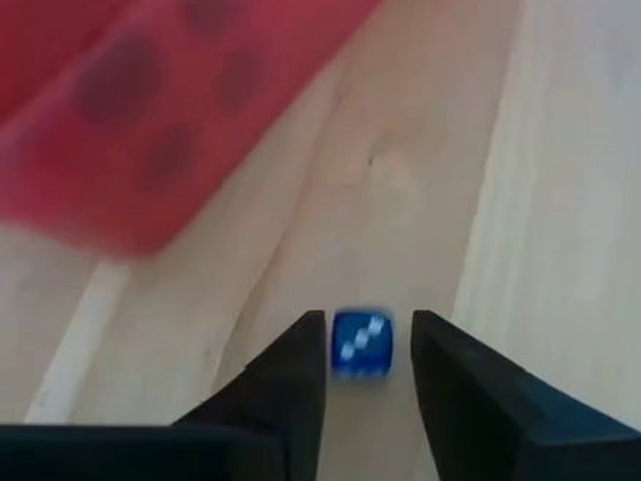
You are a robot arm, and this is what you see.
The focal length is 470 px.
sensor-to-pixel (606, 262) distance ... 128 millimetres
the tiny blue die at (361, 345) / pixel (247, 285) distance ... 39 millimetres
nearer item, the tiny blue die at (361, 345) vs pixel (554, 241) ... the tiny blue die at (361, 345)
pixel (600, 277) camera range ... 127 millimetres
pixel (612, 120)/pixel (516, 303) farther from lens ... pixel (612, 120)
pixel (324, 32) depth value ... 143 millimetres
